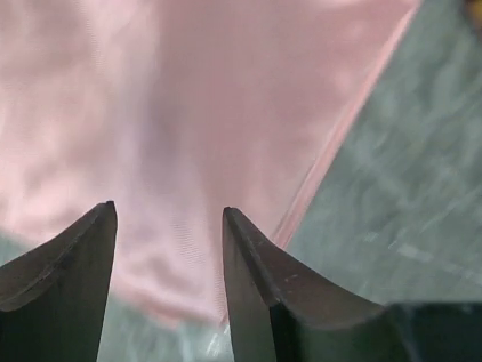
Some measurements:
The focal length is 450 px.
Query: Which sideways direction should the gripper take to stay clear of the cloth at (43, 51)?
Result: right
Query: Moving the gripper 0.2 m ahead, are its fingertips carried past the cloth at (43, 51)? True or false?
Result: True.
